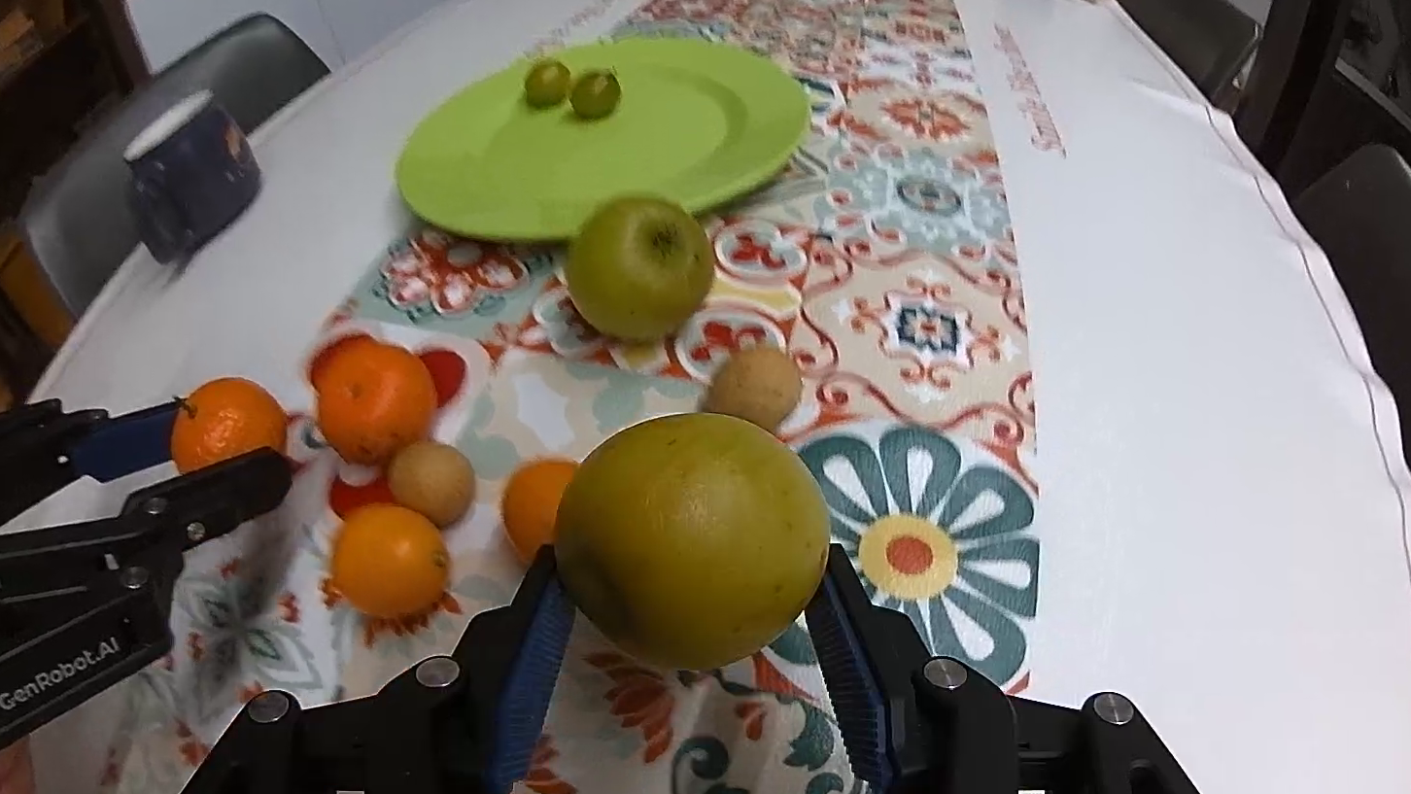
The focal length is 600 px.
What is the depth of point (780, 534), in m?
0.090
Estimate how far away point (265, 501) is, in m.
0.134
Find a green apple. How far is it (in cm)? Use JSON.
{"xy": [640, 260], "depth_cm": 18.0}
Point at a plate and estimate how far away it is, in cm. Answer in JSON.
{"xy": [705, 124], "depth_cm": 29.4}
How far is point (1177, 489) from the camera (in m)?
0.161
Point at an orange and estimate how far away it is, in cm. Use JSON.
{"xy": [387, 559], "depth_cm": 13.8}
